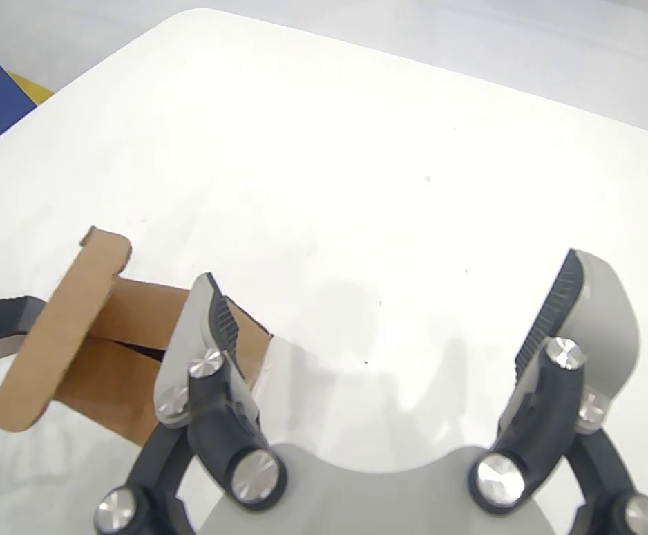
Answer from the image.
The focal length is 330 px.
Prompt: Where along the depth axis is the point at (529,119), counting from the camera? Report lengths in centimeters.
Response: 33.6

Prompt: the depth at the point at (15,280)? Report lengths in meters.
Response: 0.327

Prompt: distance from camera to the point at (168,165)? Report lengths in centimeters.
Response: 37.2

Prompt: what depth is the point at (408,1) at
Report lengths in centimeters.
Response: 178.4

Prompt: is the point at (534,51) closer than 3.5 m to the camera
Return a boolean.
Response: True

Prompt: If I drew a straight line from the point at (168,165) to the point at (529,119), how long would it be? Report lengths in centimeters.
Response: 40.2

